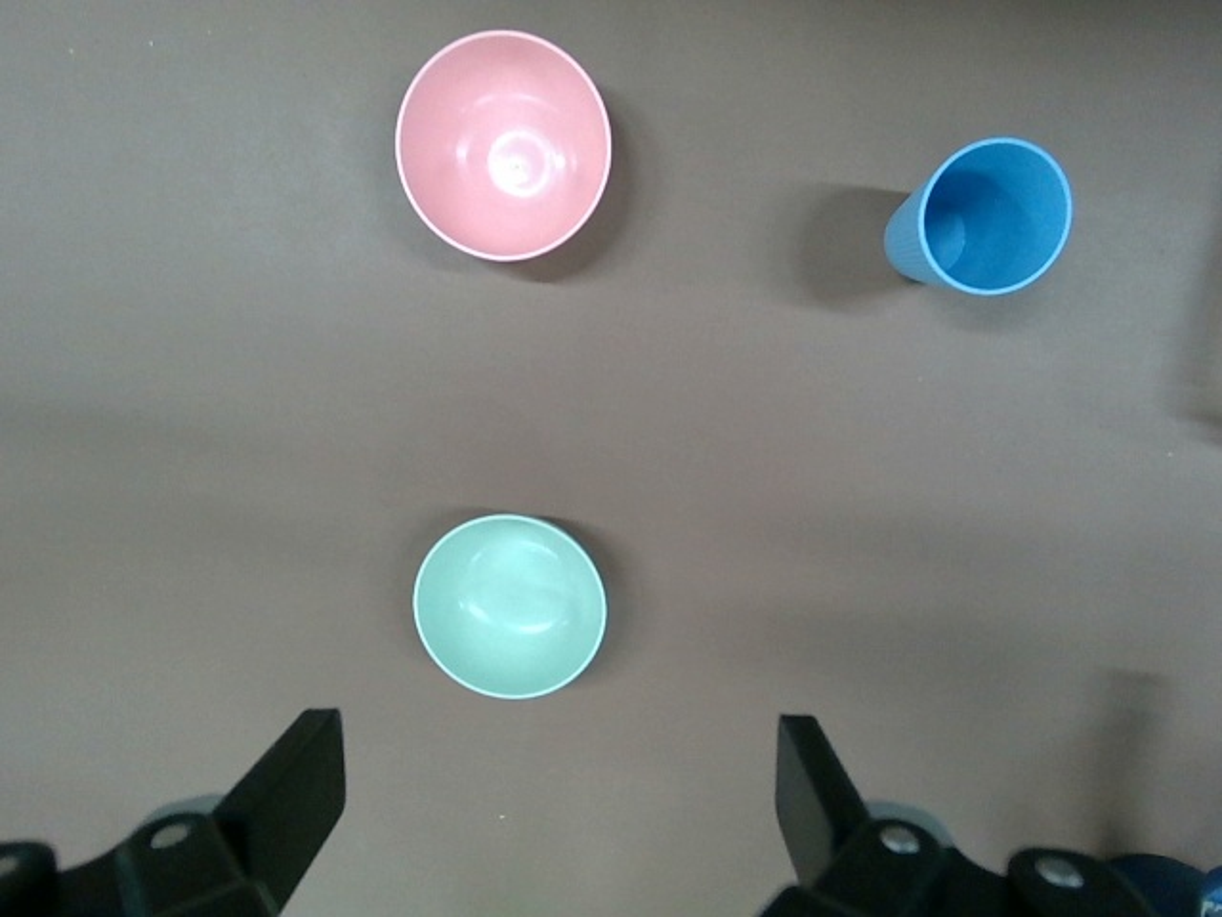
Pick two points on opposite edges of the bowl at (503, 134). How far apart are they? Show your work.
Actual span ≈ 13.5 cm
Opposite edges: (398, 146), (610, 146)
Apparent span = 610 - 398 = 212 px
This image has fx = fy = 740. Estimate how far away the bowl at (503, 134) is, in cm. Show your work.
Distance = focal length * actual span / apparent span = 740 * 13.5 / 212 = 47.1 cm
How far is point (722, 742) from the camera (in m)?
0.583
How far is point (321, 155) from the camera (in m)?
0.518
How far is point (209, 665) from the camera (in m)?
0.593
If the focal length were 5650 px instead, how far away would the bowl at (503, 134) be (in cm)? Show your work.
Distance = focal length * actual span / apparent span = 5650 * 13.5 / 212 = 359.8 cm
